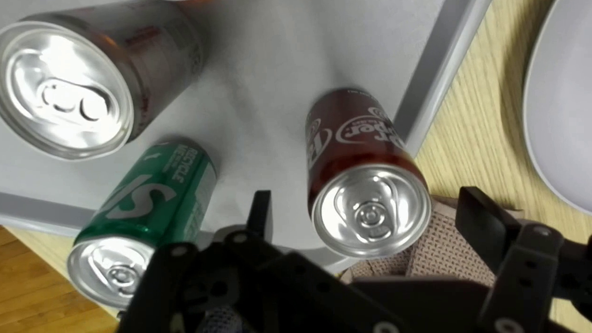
the depth at the surface at (516, 139)? Answer in a sentence. Answer: The surface at (516, 139) lies at roughly 25.4cm from the camera.
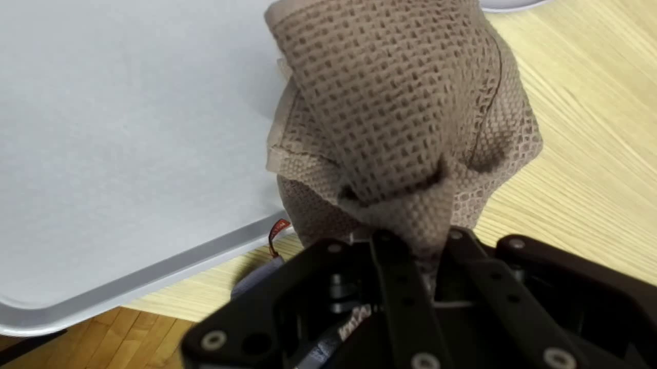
the depth at the surface at (69, 336)? Answer in a sentence. Answer: The surface at (69, 336) lies at roughly 122.3cm from the camera.
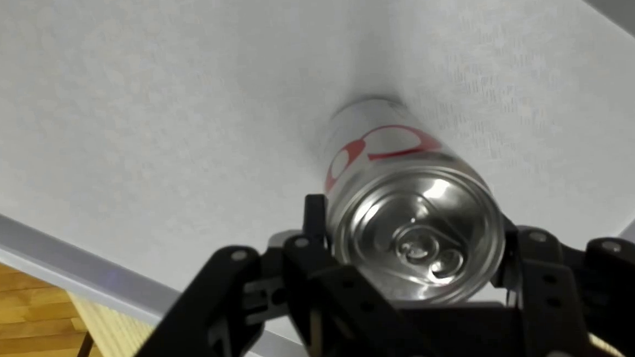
the depth at the surface at (189, 302)? Answer in a sentence. Answer: The surface at (189, 302) lies at roughly 9.7cm from the camera.
